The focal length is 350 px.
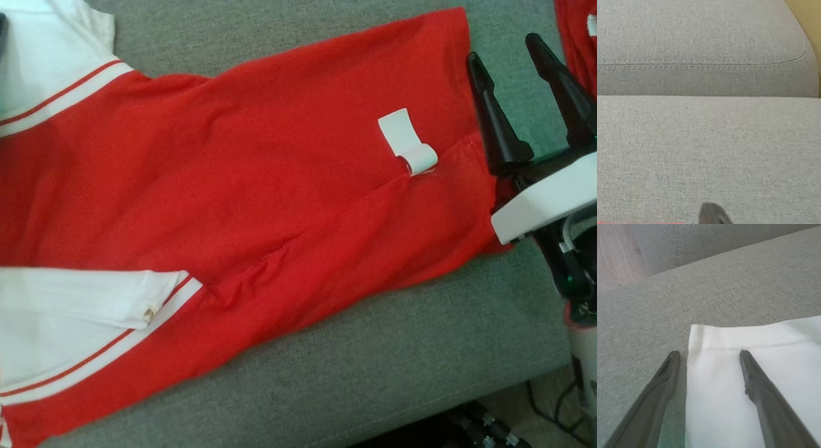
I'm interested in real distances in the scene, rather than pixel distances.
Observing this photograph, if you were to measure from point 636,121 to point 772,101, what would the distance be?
0.457 ft

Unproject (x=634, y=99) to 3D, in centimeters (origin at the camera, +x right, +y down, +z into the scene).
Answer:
(-7.1, -1.3, 34.1)

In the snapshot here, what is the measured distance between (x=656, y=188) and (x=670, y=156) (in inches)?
1.47

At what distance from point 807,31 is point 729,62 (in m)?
0.19

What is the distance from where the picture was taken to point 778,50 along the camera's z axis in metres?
0.52

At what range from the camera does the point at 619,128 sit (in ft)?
0.93

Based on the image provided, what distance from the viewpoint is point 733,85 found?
0.48 m

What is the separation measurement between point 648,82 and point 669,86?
27 mm

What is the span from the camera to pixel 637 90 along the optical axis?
1.506 feet

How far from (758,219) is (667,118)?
0.415 feet

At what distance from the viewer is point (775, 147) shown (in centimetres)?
28.9

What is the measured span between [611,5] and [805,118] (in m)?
0.33

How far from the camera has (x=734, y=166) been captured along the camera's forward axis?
26.0 centimetres

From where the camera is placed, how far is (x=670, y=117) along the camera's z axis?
1.023 ft

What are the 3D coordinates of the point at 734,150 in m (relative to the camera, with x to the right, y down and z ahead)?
(0.019, 0.030, 0.277)

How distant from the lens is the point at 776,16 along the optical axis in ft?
1.90

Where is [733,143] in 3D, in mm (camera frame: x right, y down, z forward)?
(19, 25, 285)

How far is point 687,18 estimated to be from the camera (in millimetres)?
521
